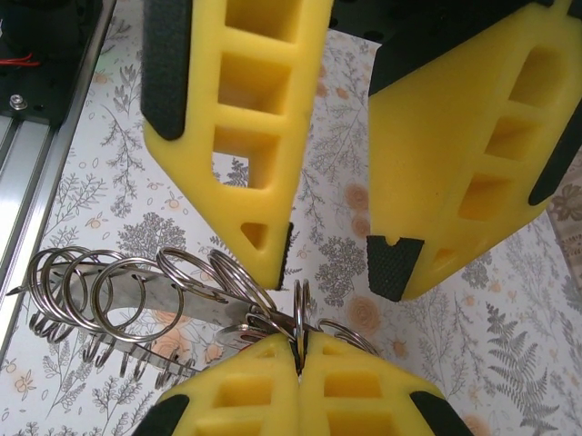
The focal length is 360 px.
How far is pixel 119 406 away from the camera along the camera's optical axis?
268 mm

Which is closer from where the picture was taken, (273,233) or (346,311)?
(273,233)

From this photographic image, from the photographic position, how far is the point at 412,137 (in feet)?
0.279

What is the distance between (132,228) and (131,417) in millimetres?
157

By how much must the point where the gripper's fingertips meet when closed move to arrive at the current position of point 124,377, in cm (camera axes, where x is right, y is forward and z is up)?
(-13.5, 18.4, -9.0)

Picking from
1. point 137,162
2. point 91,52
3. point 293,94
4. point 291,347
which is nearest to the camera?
point 293,94

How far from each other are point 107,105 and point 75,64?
2.05 inches

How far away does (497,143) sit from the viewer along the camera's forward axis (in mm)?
76

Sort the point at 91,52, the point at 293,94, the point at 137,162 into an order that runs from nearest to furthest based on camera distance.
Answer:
the point at 293,94 < the point at 137,162 < the point at 91,52

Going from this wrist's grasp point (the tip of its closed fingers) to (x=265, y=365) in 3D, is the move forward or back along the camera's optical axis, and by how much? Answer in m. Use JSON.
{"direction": "back", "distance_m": 0.019}

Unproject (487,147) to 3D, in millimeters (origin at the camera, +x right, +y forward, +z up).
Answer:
(42, 77, 15)

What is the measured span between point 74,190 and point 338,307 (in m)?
0.281

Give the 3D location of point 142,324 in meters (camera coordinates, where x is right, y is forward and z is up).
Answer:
(-0.128, 0.298, -0.090)

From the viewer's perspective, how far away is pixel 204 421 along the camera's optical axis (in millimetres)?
58

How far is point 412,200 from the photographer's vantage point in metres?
0.081

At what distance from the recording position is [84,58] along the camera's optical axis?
383 mm

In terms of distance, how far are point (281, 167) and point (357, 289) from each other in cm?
35.2

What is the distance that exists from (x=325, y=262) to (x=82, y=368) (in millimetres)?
241

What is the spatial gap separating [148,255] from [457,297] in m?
0.367

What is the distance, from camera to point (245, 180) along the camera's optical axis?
39.7 cm

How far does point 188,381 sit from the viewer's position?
0.070 meters

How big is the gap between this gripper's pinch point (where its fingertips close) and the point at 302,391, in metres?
0.029

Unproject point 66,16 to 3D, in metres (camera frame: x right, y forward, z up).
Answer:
(-0.212, 0.328, 0.188)

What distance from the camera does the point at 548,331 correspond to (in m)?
0.482

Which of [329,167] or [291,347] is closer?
[291,347]

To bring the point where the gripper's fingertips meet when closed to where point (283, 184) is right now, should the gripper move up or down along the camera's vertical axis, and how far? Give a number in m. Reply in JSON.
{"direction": "up", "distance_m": 0.041}

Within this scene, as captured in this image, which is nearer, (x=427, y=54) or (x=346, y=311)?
(x=427, y=54)
